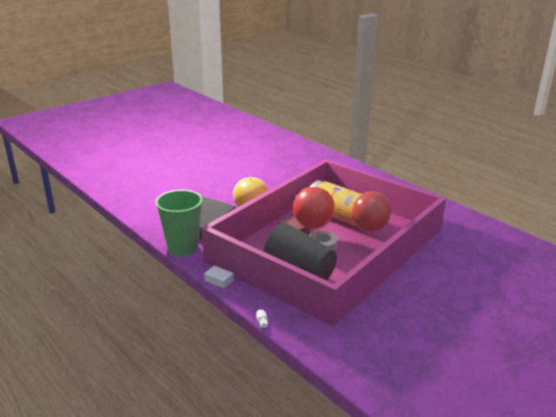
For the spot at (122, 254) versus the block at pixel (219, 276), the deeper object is the spot at (122, 254).
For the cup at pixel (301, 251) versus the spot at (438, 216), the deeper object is the spot at (438, 216).
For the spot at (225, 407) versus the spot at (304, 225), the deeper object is the spot at (225, 407).
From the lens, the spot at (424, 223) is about 117.6 centimeters away.
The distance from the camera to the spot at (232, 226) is 117.7 centimeters.
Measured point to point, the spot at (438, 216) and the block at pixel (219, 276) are 46.5 centimeters apart.
